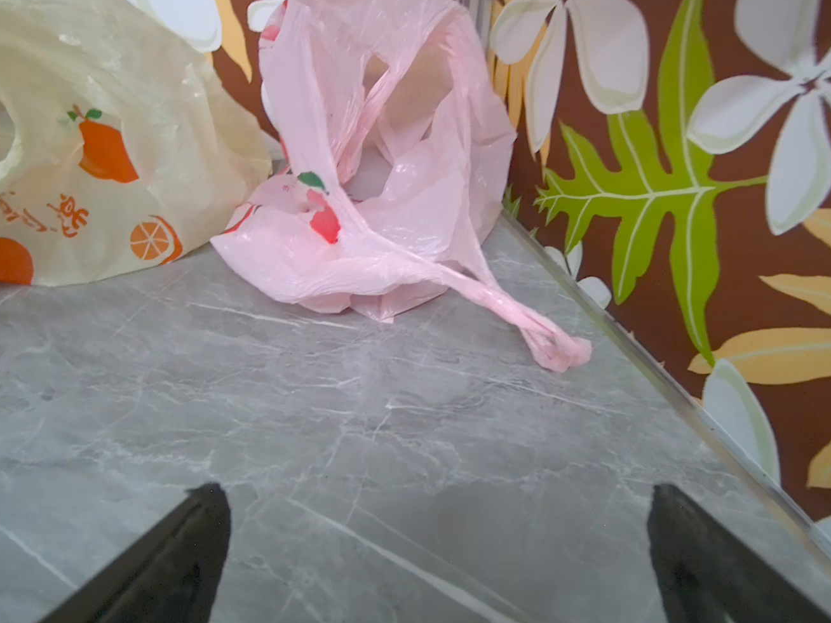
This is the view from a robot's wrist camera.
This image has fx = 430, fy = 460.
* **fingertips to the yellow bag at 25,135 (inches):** 10.4
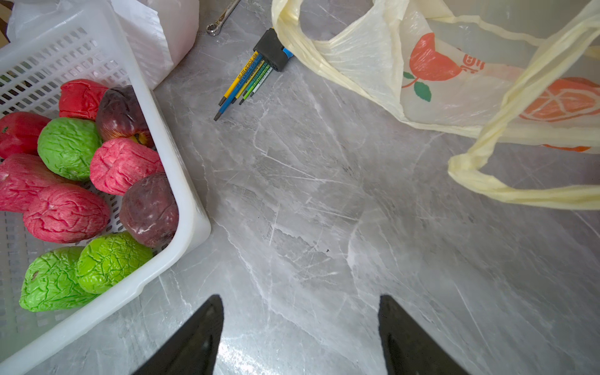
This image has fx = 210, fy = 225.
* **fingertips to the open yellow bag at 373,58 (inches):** 8.0
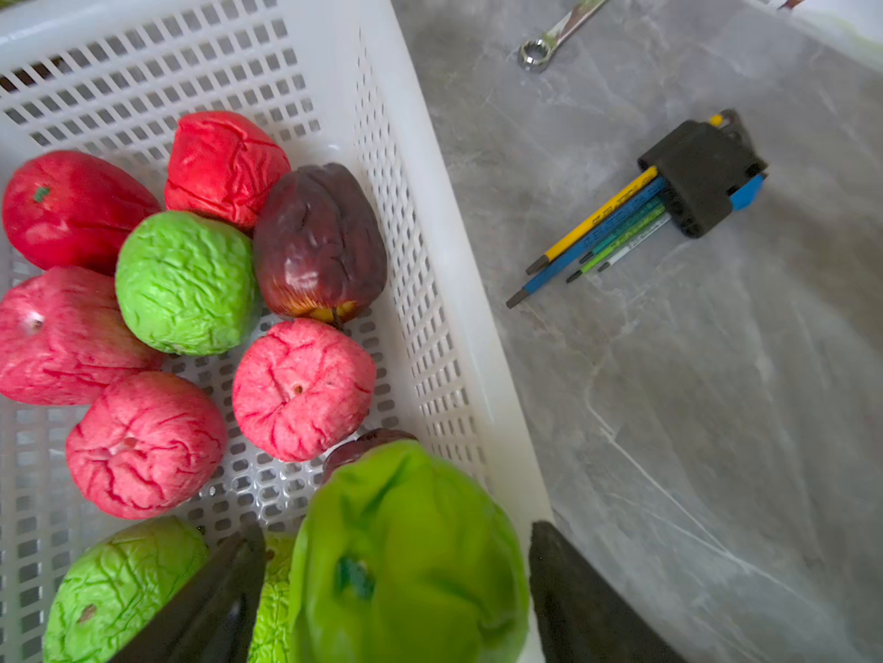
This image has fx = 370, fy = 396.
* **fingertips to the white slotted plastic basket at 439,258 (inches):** 3.5
